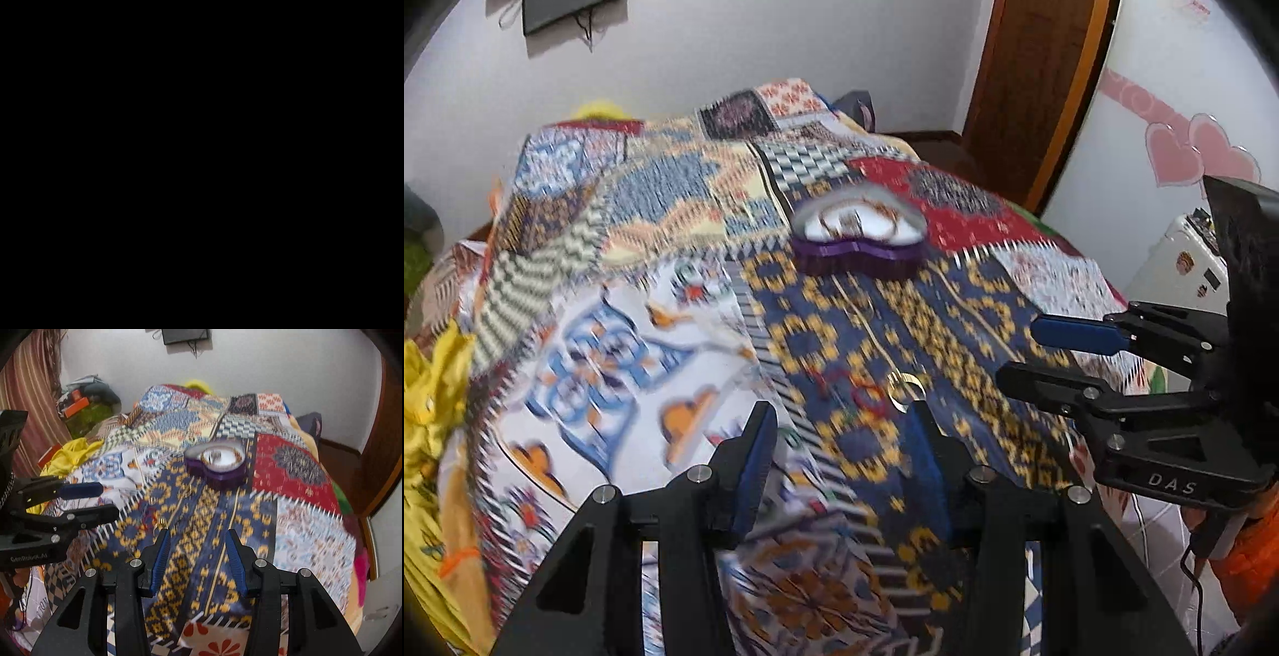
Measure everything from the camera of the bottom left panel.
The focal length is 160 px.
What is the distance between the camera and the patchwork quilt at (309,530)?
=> Somewhere near 138 millimeters.
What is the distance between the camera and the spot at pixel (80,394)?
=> Somewhere near 976 millimeters.
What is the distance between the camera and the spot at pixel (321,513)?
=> Somewhere near 155 millimeters.
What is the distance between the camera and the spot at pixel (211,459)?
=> Somewhere near 228 millimeters.
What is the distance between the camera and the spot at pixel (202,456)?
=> Somewhere near 236 millimeters.
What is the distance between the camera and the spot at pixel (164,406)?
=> Somewhere near 580 millimeters.
